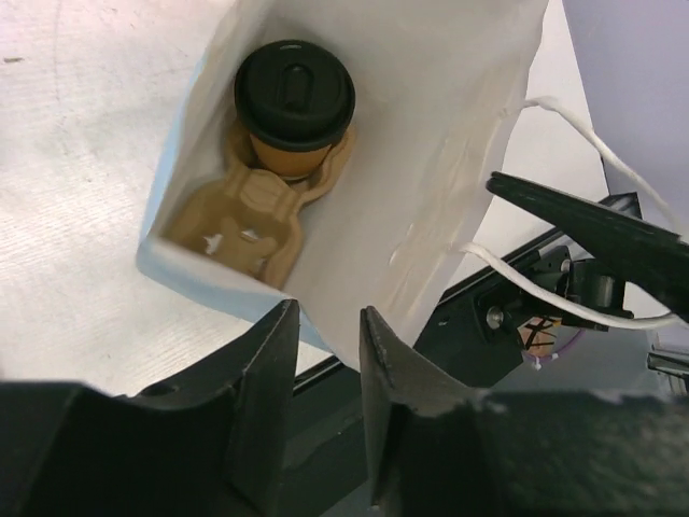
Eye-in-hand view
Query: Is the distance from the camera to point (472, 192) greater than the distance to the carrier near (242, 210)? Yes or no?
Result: no
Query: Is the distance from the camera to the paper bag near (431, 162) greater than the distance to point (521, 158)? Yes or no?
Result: no
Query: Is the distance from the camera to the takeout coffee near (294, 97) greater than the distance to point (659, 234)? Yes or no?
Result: yes
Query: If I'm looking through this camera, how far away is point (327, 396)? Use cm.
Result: about 45.5 centimeters
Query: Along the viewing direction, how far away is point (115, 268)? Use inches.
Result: about 14.2 inches
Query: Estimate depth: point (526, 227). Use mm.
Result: about 601 millimeters
